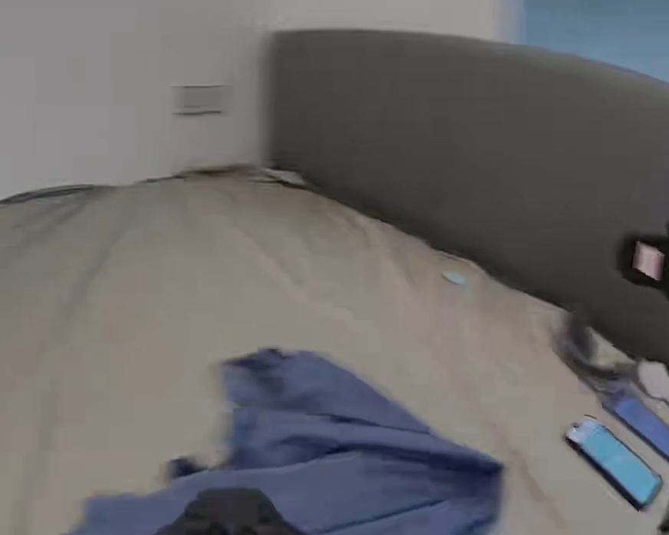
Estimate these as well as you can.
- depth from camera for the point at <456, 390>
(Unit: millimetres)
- roughly 595 mm
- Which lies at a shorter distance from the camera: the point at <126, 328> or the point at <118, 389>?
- the point at <118, 389>
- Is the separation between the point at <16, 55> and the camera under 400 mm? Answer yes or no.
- no
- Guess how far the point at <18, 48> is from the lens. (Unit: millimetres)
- roughly 890 mm
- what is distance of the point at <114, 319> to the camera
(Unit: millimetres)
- roughly 612 mm
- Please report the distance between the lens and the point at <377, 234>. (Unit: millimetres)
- roughly 1095 mm
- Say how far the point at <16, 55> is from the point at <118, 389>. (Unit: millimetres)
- roughly 1041 mm
